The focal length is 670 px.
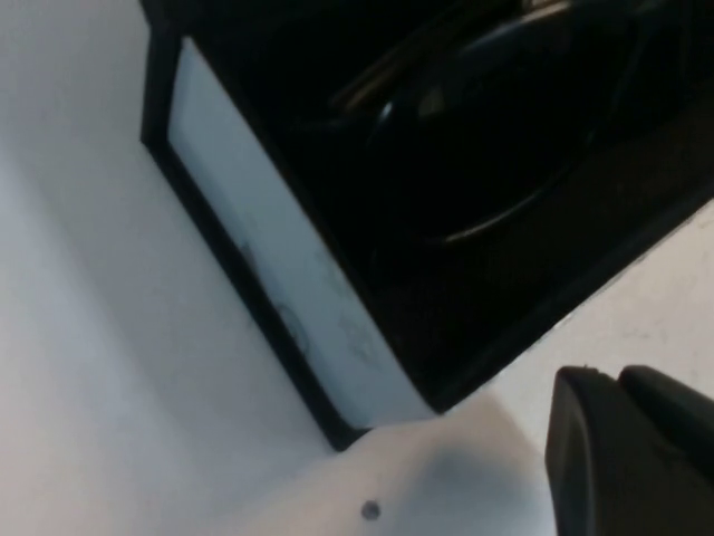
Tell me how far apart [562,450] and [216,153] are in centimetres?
7.1

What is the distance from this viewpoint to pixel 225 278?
0.386ft

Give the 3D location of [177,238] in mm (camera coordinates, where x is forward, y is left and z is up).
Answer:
(117, 30, 8)

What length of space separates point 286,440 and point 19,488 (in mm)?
40

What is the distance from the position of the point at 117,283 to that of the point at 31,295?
1.3 cm

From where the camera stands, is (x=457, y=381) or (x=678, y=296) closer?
(x=457, y=381)

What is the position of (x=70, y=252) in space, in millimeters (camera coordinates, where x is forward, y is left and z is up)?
(111, 46, 5)

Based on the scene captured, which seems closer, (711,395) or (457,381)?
(457,381)

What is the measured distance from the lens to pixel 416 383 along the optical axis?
8.9 centimetres

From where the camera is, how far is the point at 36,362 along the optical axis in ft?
0.344

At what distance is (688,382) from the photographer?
0.476ft

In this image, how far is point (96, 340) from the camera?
108 millimetres

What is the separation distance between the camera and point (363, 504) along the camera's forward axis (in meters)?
0.115

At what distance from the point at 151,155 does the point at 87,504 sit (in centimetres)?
5.8

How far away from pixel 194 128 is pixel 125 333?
0.035 m

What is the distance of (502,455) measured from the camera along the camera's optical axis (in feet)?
0.413

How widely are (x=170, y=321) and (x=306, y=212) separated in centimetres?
3.7

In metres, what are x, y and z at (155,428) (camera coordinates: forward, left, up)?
(0.107, 0.031, -0.023)

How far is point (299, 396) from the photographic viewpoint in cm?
11.6

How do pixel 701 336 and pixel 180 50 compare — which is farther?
pixel 701 336

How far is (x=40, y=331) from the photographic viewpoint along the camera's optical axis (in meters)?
0.106
